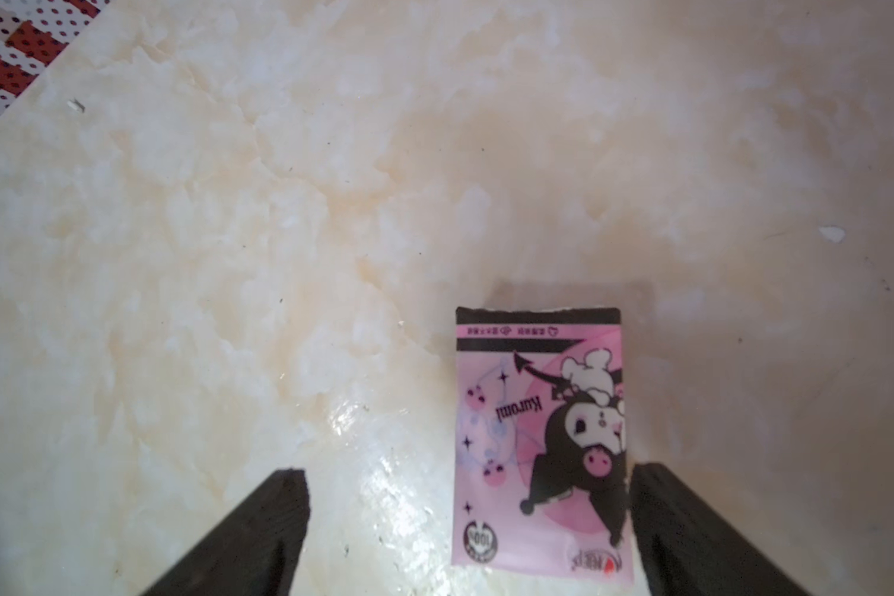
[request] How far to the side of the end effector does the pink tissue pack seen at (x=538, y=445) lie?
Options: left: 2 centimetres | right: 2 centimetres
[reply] right: 2 centimetres
